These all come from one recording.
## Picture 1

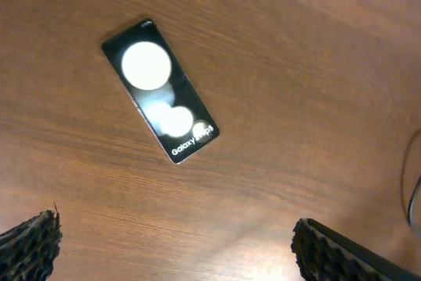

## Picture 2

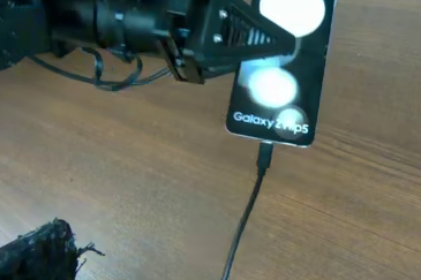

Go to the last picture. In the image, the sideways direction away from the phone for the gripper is left.
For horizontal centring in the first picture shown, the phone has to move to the right.
